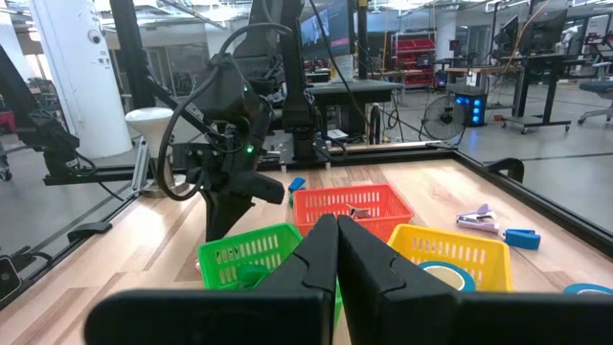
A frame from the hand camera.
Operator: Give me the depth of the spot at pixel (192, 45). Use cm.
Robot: Around 387.7 centimetres
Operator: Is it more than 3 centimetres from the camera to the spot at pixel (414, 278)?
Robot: Yes
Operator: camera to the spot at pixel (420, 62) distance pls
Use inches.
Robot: Around 160.9 inches
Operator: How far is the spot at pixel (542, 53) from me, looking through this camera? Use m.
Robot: Around 3.298 metres
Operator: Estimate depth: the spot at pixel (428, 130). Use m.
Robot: Around 3.413 metres
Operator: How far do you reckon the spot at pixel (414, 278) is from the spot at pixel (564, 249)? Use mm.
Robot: Around 460 millimetres
